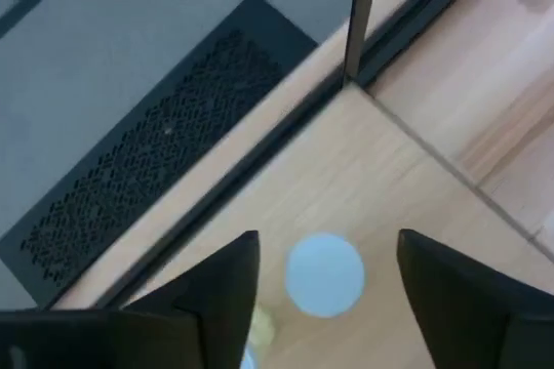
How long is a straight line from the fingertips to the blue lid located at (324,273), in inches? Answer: 0.4
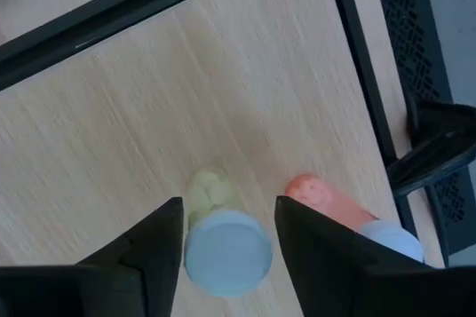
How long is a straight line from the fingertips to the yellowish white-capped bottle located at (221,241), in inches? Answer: 1.0
